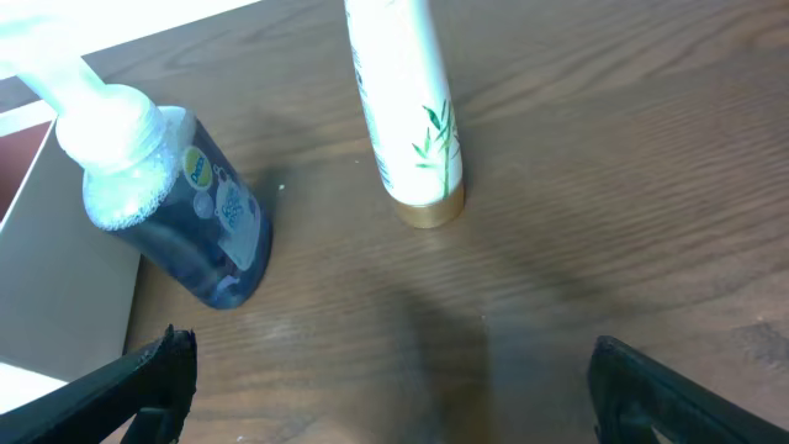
What vertical correction in the tool frame aligns the tool tip with the bottle at (x=401, y=78), in centimetres? A rough figure will do. Say it as you would aloud.
Six centimetres up.
Can you tell how far the bottle at (x=401, y=78) is from the camera, in centimetres? A rough figure will do. Say it as you would aloud.
Seventeen centimetres.
